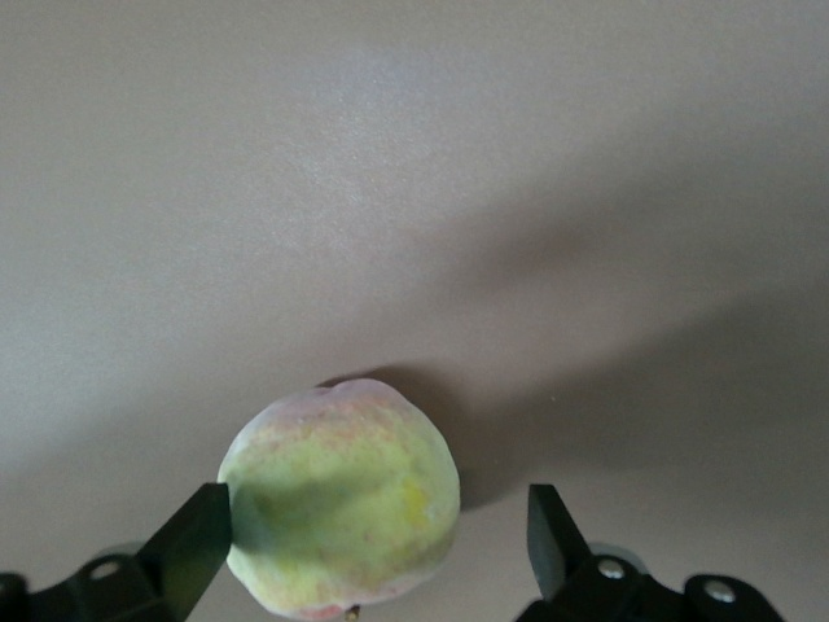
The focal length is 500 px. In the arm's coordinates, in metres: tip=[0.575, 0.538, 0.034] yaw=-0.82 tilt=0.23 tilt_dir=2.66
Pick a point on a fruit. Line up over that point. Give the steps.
Fruit: pixel (341, 494)
Where the gripper would land: (384, 495)
Error right in the image ≈ -0.007 m
Error up in the image ≈ 0.012 m
Image right, in the arm's axes = (cos(yaw), sin(yaw)) = (cos(-0.82), sin(-0.82)) = (0.682, -0.731)
Image up, in the arm's axes = (-sin(yaw), cos(yaw)) = (0.731, 0.682)
Move = error right · image right + error up · image up = -0.007 · (0.682, -0.731) + 0.012 · (0.731, 0.682) = (0.004, 0.013) m
New position = tip + move = (0.575, 0.538) + (0.004, 0.013) = (0.579, 0.551) m
Length of the move = √(0.004² + 0.013²) = 0.014 m
Lined up already (within 0.02 m)? 0.014 < 0.02, so yes
